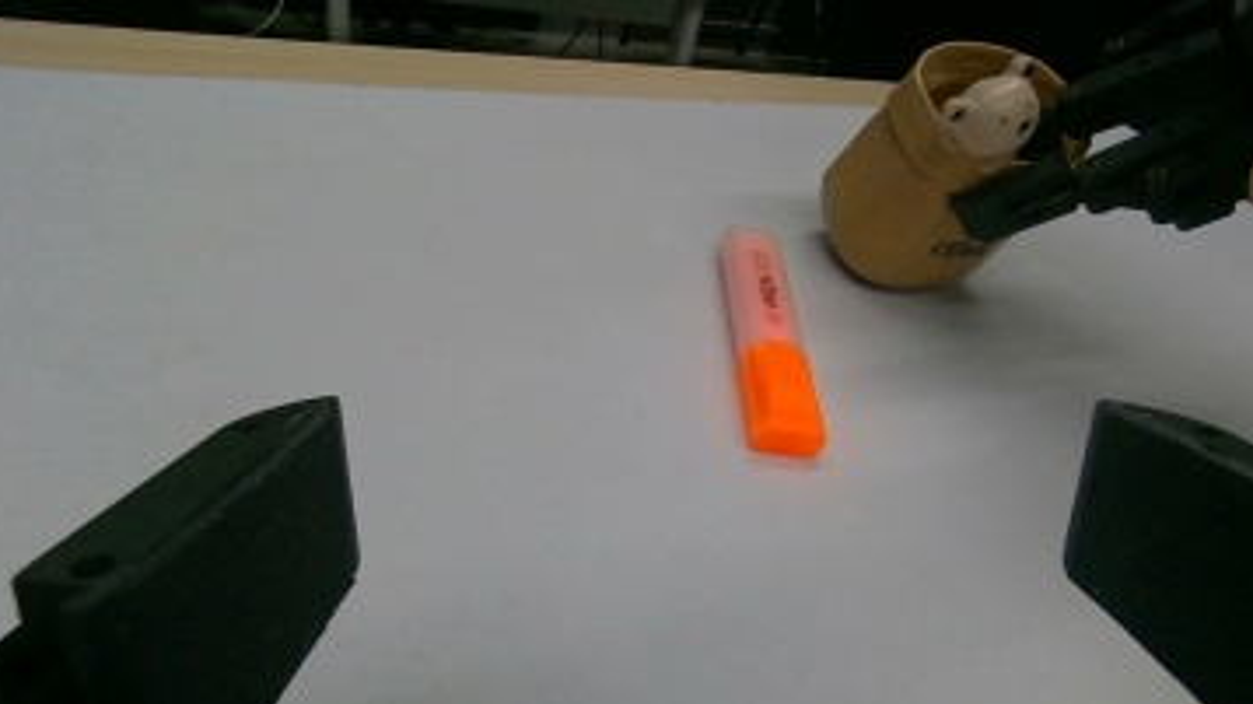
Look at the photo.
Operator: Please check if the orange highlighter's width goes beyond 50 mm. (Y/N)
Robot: N
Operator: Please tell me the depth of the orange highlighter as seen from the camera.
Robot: The depth is 245 mm.
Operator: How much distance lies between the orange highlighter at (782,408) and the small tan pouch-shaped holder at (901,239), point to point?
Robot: ~118 mm
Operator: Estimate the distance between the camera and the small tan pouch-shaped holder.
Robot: 316 mm or so.
